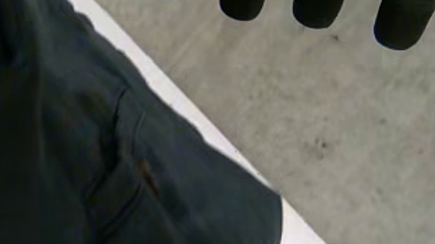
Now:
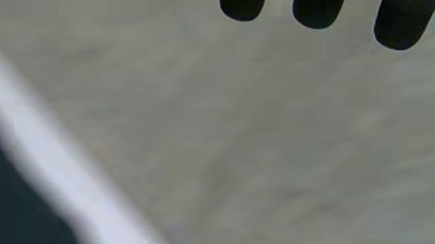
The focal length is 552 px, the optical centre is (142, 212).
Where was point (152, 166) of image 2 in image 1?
[170, 11]
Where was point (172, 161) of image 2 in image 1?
[189, 4]
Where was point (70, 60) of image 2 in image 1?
out of view
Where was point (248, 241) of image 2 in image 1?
[260, 76]
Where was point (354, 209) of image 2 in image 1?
[359, 39]
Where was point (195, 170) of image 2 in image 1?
[211, 12]
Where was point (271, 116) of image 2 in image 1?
out of view
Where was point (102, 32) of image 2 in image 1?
out of view
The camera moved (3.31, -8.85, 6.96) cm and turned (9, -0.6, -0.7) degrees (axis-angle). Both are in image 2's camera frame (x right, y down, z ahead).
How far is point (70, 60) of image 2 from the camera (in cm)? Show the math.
Same point in image 1: out of view, so can't triangulate
Depth by eye ≈ 71.4 cm
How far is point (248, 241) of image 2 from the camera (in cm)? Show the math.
Same point in image 1: (260, 76)
Lens distortion: small
Corrected for the turn = (260, 76) rotated by (-9, 0.6, 0.7) degrees = (264, 166)
Parallax in y = 166 − 241 = -75 px
Pixels from centre = 166 − 212 = -46 px
Depth = (focal length × move down − pixels from centre × move ahead) / parallax = (552 × (-8.85) − (-46) × 6.96) / (-75) = (-4885.2 − (-320.16)) / (-75) = -4565.04 / (-75) = 60.9 cm
